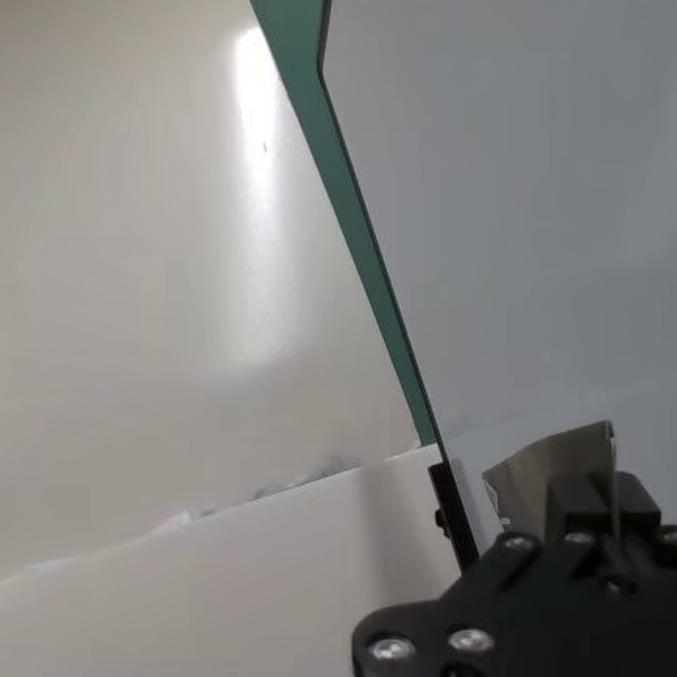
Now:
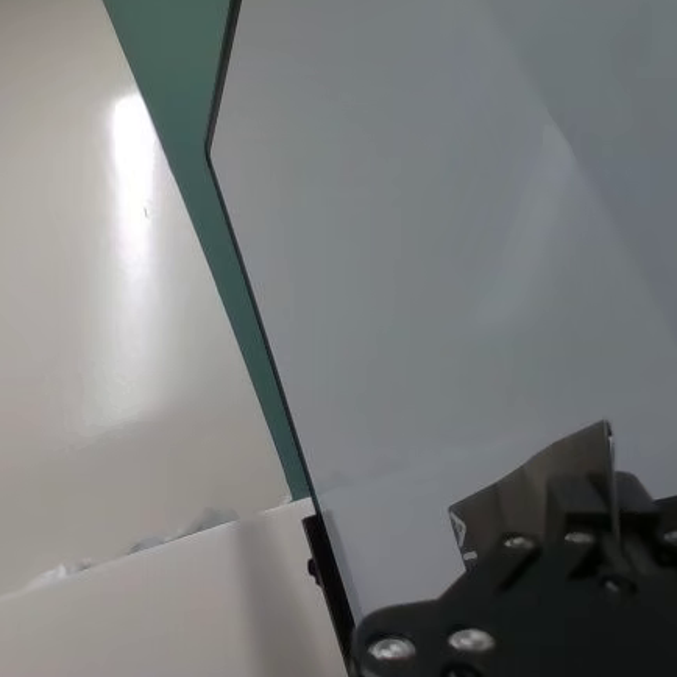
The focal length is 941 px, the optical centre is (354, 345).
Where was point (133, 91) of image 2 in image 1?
[255, 27]
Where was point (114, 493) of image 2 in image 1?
[238, 438]
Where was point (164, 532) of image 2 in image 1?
[288, 478]
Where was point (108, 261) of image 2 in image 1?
[229, 201]
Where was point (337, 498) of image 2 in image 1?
[462, 446]
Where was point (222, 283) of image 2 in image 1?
[345, 221]
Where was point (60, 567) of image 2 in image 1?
[183, 513]
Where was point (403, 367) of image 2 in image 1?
[536, 291]
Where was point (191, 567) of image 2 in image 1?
[313, 514]
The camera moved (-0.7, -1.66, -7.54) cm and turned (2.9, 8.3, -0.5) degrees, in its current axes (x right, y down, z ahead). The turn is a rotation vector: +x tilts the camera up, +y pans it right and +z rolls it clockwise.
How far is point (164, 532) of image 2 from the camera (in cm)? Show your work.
In image 1: (288, 478)
Lens distortion: small
Without the rotation = (288, 478) rotated by (-2.9, -8.3, 0.5) degrees = (146, 529)
Shift in x = 146 - 164 = -18 px
Pixels from centre = 146 - 354 = -208 px
Depth = (focal length * move right - pixels from centre * move ahead) / shift = (941 * (-0.7) - (-208) * (-7.54)) / (-18) = (-658.7 - 1568.32) / (-18) = -2227.02 / (-18) = 123.7 cm
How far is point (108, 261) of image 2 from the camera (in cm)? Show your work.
In image 1: (229, 201)
Lens distortion: small
Without the rotation = (229, 201) rotated by (-2.9, -8.3, 0.5) degrees = (89, 244)
Shift in x = 89 - 108 = -19 px
Pixels from centre = 89 - 354 = -265 px
Depth = (focal length * move right - pixels from centre * move ahead) / shift = (941 * (-0.7) - (-265) * (-7.54)) / (-19) = (-658.7 - 1998.1) / (-19) = -2656.8 / (-19) = 139.8 cm
